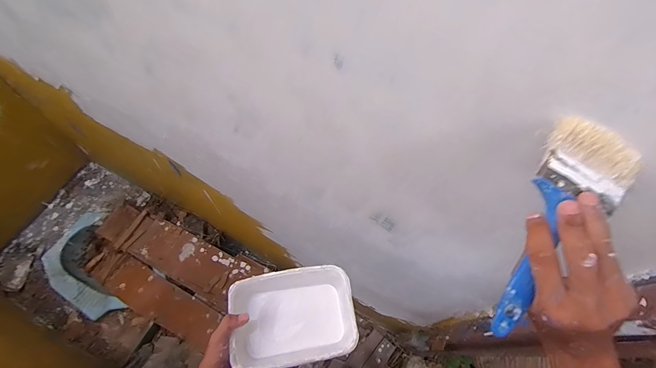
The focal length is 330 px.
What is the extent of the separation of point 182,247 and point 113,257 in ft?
1.047

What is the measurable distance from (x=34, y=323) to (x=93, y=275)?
243 millimetres

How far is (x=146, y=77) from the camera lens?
614mm

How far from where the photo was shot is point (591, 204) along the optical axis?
27.5 centimetres

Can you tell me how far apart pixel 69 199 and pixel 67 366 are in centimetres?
70.7

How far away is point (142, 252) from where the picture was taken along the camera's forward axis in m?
1.399

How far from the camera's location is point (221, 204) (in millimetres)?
1331

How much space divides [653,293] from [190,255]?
1.427 m

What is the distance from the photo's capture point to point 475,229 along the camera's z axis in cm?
49.3

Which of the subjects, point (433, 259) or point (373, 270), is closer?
point (433, 259)

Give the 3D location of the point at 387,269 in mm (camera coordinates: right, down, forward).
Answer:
(148, 211, 831)

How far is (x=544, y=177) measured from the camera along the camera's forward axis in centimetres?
28.5

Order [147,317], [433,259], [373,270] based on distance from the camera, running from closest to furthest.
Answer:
[433,259]
[373,270]
[147,317]

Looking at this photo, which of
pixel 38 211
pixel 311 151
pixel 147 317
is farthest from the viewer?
pixel 38 211

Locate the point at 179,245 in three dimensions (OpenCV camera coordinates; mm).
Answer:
(-628, 261, 1420)

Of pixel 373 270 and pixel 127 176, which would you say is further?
pixel 127 176

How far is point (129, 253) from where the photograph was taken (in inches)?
55.77

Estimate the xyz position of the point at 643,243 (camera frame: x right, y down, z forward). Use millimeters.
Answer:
(329, 62, 349)

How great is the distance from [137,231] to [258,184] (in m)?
0.916

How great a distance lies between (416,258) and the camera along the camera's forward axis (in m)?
0.681

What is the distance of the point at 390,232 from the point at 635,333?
35.8cm

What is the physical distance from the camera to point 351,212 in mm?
652

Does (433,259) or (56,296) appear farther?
(56,296)
